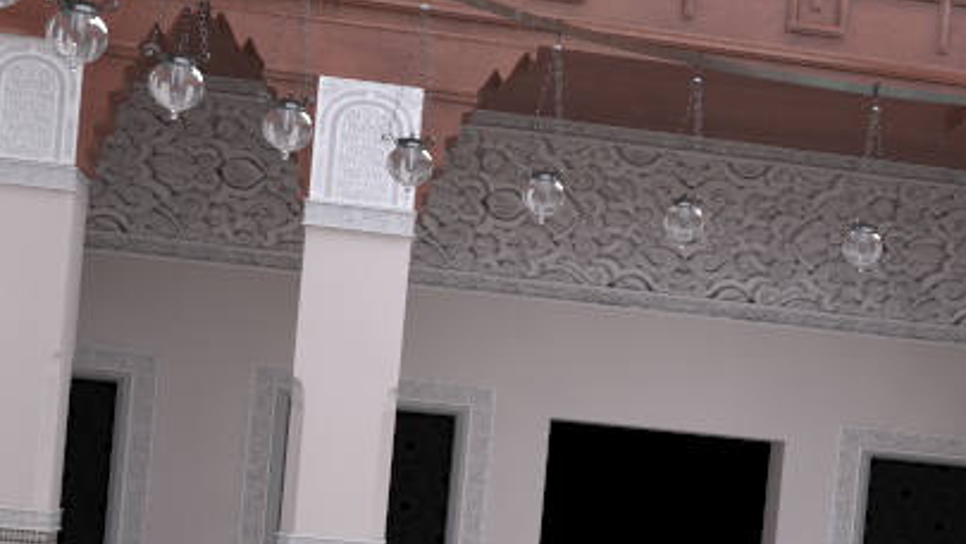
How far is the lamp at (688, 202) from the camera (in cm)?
406.3
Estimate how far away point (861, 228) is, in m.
4.138
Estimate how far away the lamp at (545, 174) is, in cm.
388.4
